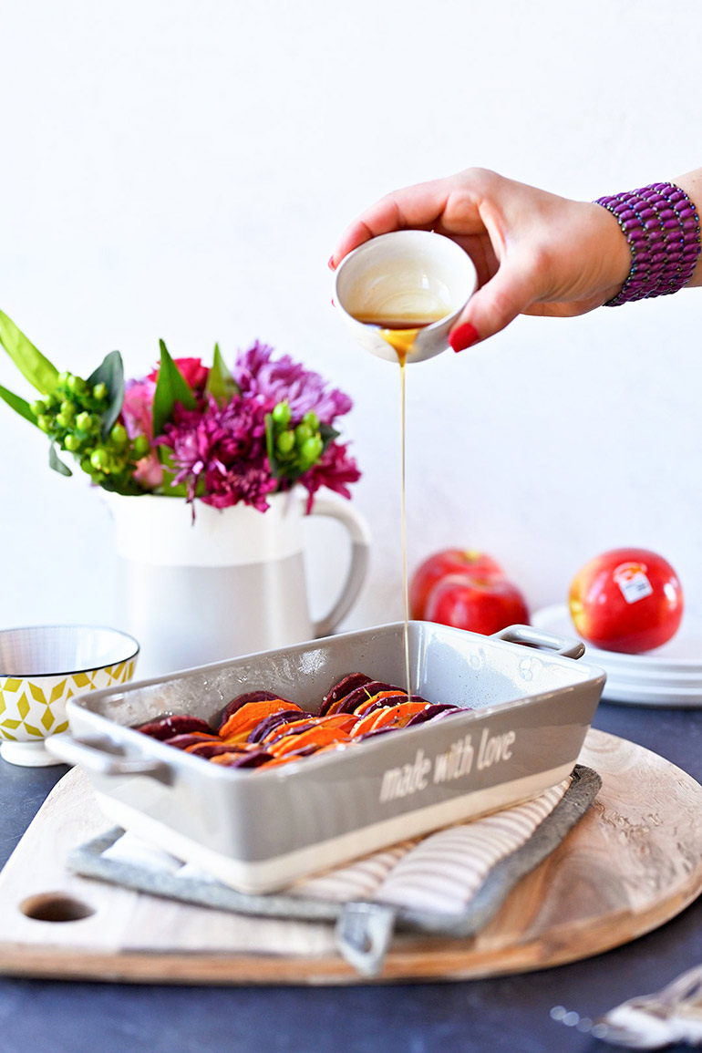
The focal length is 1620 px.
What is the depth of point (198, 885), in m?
0.760
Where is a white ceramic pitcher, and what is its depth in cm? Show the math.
Position in the image: (223, 577)
Opposite edges: (118, 585), (366, 562)
Size in the image = √((366 - 118)² + (585 - 562)²) = 249 px
True size ≈ 16.2 cm
Depth = focal length × true size / size in the image = 1620 × 16.2 / 249 = 105.4 cm
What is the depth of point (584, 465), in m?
1.302
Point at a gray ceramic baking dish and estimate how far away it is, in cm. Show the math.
Position in the image: (351, 777)
Opposite edges: (98, 789), (599, 697)
Size in the image = √((599 - 98)² + (789 - 697)²) = 509 px
True size ≈ 24.9 cm
Depth = focal length × true size / size in the image = 1620 × 24.9 / 509 = 79.2 cm
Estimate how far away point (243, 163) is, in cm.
128.5
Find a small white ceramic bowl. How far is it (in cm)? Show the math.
Position in the image: (403, 286)
Opposite edges: (336, 306), (474, 267)
Size in the image = √((474 - 336)² + (306 - 267)²) = 143 px
True size ≈ 8.2 cm
Depth = focal length × true size / size in the image = 1620 × 8.2 / 143 = 92.9 cm
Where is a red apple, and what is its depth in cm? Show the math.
Position in the image: (626, 600)
Opposite edges: (568, 602), (682, 599)
Size in the image = √((682 - 568)² + (602 - 599)²) = 114 px
True size ≈ 8.1 cm
Depth = focal length × true size / size in the image = 1620 × 8.1 / 114 = 115.1 cm
